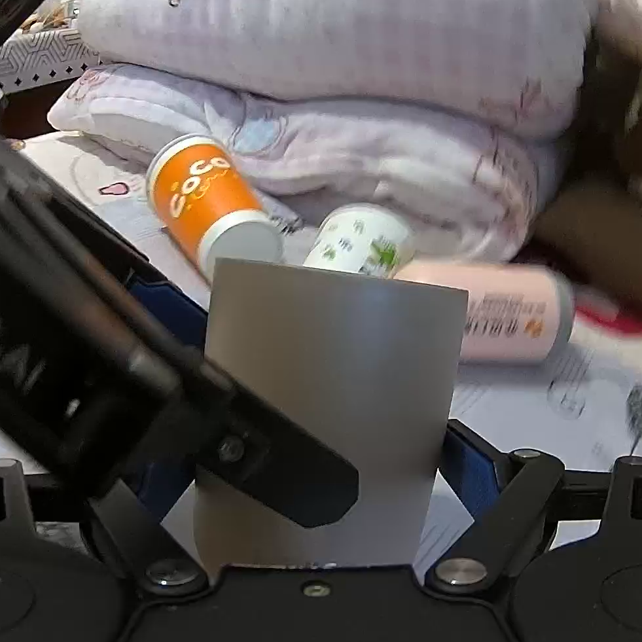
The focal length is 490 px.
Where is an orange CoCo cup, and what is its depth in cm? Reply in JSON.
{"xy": [203, 201], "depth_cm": 33.5}
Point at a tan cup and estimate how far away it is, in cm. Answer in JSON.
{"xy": [353, 355], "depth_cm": 10.5}
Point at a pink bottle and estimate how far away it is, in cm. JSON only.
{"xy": [519, 307], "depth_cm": 27.8}
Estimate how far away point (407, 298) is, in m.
0.109
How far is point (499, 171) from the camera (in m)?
0.384
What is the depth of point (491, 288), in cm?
28.1
